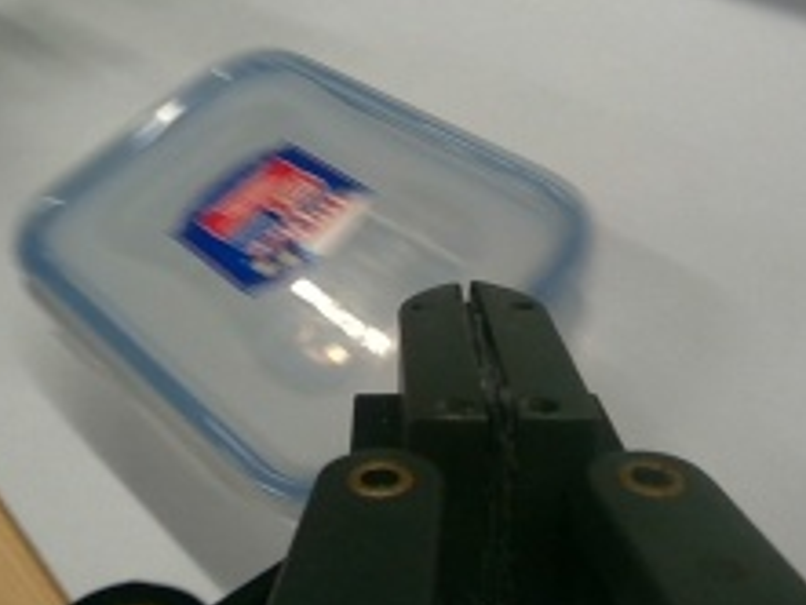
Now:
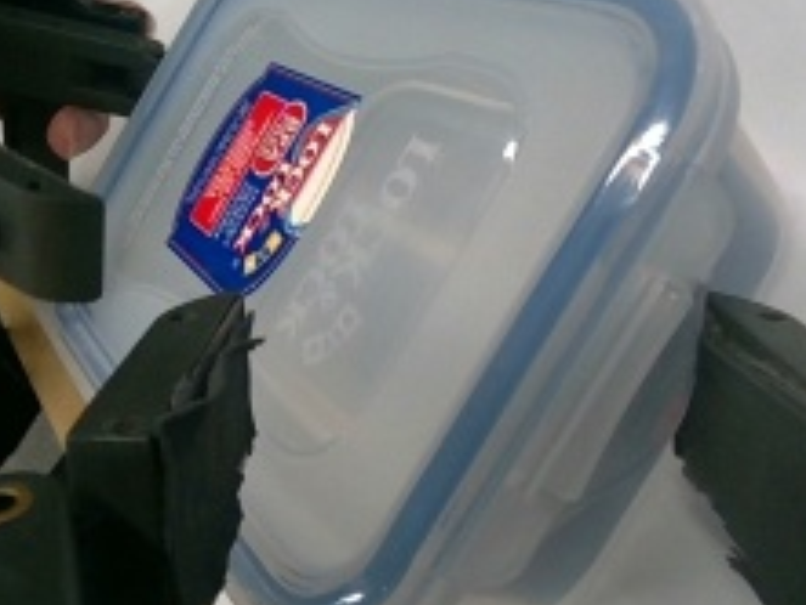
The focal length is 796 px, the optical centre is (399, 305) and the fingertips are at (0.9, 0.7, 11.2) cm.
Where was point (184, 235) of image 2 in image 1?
[191, 232]
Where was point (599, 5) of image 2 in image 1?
[530, 191]
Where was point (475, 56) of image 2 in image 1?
[455, 193]
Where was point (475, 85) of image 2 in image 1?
[452, 209]
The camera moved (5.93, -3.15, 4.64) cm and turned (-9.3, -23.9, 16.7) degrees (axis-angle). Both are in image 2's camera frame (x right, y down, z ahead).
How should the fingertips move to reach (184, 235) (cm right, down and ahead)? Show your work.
Match in image 1: (191, 232)
Lens distortion: small
Without the rotation = (191, 232) rotated by (9.3, 23.9, -16.7) degrees = (492, 117)
Parallax in x = 492 - 184 = 308 px
Pixels from centre = 492 - 399 = 93 px
Depth = (focal length × move right - pixels from centre × move ahead) / parallax = (796 × 5.93 - 93 × 4.64) / 308 = (4720.28 - 431.52) / 308 = 4288.76 / 308 = 13.9 cm
Right of the camera = (x - centre x) × depth / focal length = (184 - 399) × 13.9 / 796 = -3.8 cm
Down from the camera = (y - centre y) × depth / focal length = (235 - 305) × 13.9 / 796 = -1.2 cm
From the fingertips = (right, down, depth) - fingertips = (-3.8, -1.2, 13.9) - (0.9, 0.7, 11.2) = (-4.7, -1.9, 2.7) cm
Between the fingers? no
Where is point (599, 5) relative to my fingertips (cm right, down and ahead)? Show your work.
Match in image 1: (530, 191)
Lens distortion: small
Without the rotation = (530, 191) rotated by (9.3, 23.9, -16.7) degrees = (859, -74)
Parallax in x = 859 - 599 = 260 px
Pixels from centre = 859 - 399 = 460 px
Depth = (focal length × move right - pixels from centre × move ahead) / parallax = (796 × 5.93 - 460 × 4.64) / 260 = (4720.28 - 2134.4) / 260 = 2585.88 / 260 = 9.9 cm
Right of the camera = (x - centre x) × depth / focal length = (599 - 399) × 9.9 / 796 = 2.5 cm
Down from the camera = (y - centre y) × depth / focal length = (5 - 305) × 9.9 / 796 = -3.7 cm
From the fingertips = (right, down, depth) - fingertips = (2.5, -3.7, 9.9) - (0.9, 0.7, 11.2) = (1.6, -4.4, -1.3) cm
Between the fingers? no
